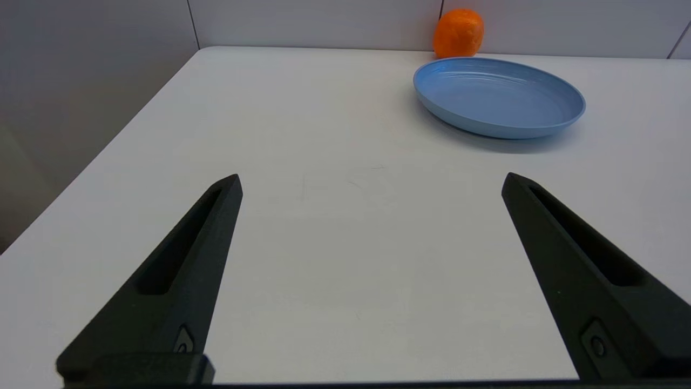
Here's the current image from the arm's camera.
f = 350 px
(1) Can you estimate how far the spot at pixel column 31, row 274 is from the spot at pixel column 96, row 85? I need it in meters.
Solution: 0.529
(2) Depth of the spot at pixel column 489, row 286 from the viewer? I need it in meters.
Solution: 0.236
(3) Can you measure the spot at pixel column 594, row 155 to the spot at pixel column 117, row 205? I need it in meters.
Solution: 0.459
